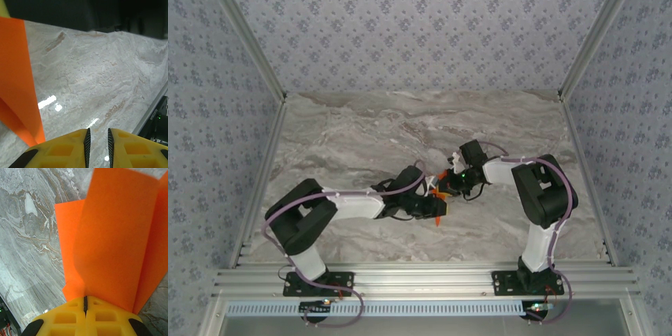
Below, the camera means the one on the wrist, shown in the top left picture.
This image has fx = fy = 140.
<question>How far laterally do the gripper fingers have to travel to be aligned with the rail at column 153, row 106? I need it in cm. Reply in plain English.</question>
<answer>13.9 centimetres right to line up with the rail at column 153, row 106.</answer>
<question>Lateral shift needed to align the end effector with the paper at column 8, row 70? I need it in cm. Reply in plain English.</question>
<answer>Approximately 6.0 centimetres left.</answer>
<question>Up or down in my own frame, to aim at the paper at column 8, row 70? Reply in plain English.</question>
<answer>Up, in its own frame.</answer>
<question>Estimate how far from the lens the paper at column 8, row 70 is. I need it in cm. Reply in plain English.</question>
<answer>Its depth is about 9.0 centimetres.</answer>
